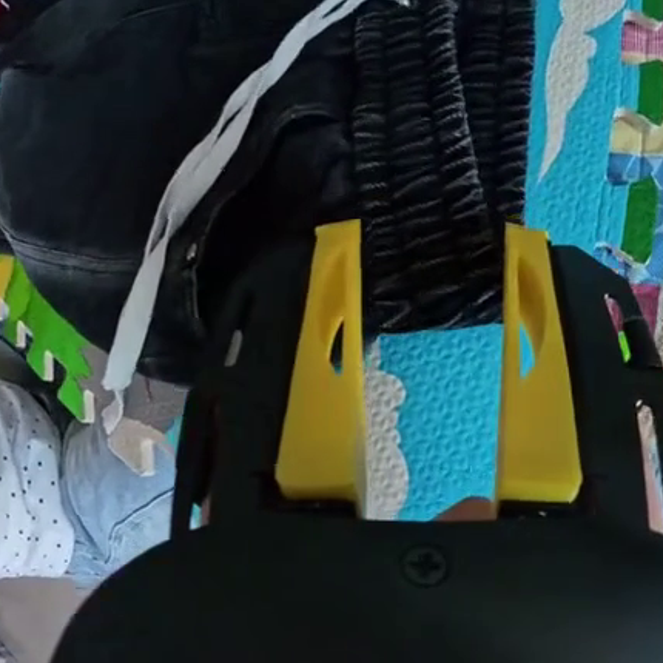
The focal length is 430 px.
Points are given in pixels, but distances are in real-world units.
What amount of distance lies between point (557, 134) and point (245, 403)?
0.674 ft

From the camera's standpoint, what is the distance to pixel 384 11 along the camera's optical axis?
0.20 m

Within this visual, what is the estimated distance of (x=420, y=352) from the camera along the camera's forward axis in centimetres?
20.9

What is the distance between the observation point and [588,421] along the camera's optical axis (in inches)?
2.57

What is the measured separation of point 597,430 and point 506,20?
0.807 ft

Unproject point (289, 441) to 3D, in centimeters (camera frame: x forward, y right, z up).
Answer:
(7.4, -0.7, -1.8)

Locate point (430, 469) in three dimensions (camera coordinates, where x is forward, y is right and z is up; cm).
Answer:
(20.3, 4.5, -6.8)

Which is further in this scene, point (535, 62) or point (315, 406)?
point (535, 62)

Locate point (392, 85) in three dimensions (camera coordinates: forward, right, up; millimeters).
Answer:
(198, 28, 126)

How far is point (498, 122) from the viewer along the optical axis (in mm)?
193

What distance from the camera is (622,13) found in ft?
0.57

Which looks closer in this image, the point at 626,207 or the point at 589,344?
the point at 589,344

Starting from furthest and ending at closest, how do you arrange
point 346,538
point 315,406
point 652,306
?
point 652,306, point 315,406, point 346,538

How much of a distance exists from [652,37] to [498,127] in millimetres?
129

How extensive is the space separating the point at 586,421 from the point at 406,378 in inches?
5.75

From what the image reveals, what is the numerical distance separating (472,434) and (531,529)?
15.1 centimetres

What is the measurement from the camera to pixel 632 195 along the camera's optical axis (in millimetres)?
174

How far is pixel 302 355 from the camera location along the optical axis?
0.277 feet

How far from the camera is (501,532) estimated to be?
0.173 ft

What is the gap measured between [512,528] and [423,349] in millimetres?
158

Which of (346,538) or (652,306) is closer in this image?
(346,538)

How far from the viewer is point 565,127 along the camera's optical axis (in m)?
0.19

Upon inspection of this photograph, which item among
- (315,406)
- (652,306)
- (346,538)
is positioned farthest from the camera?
(652,306)
